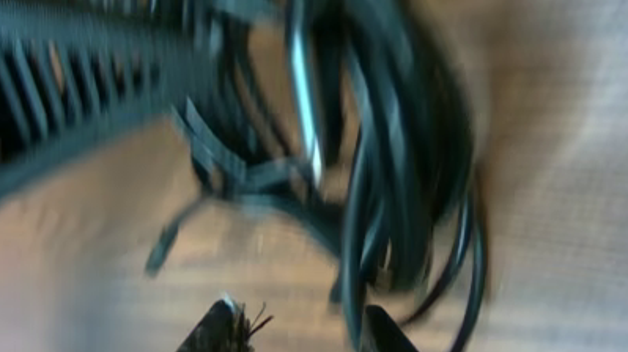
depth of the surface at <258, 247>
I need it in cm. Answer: 23.6 cm
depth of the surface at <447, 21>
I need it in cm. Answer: 16.0 cm
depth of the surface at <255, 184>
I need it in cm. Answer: 15.1 cm
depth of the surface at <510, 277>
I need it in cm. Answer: 16.5 cm
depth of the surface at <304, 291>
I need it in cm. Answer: 22.3 cm
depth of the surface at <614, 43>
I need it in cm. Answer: 13.3 cm
